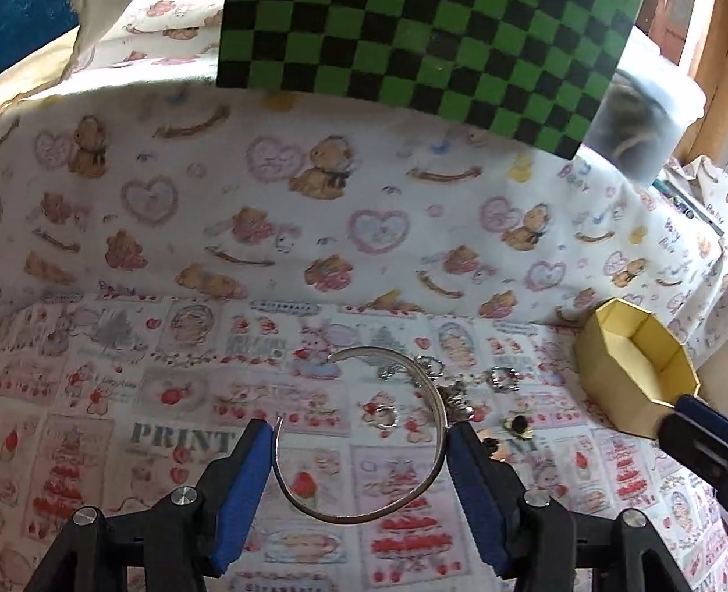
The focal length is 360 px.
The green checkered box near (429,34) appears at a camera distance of 0.110 meters.
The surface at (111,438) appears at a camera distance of 0.131 meters.
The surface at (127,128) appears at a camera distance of 0.134 meters.
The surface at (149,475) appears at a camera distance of 0.125 meters.
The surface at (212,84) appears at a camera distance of 0.131 meters.
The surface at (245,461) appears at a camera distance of 0.085 meters.
